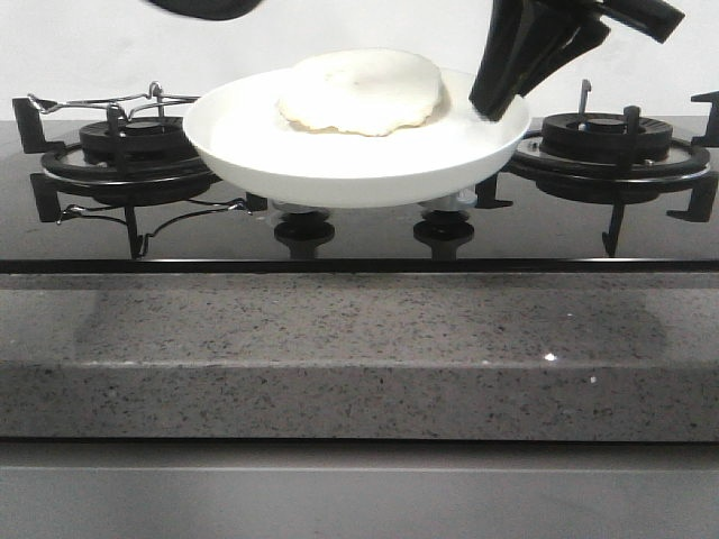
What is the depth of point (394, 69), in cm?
35.1
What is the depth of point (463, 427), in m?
0.24
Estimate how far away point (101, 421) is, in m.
0.24
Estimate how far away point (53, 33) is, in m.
0.76
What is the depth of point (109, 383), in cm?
23.6
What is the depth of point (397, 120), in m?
0.31
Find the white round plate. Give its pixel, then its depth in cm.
(235, 122), 33.9 cm
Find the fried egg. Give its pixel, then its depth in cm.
(348, 92), 32.8 cm
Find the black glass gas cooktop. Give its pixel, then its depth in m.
(535, 236), 0.486 m
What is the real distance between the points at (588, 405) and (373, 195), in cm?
12.8
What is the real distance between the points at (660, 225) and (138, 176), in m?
0.74
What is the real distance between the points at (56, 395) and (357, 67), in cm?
24.9
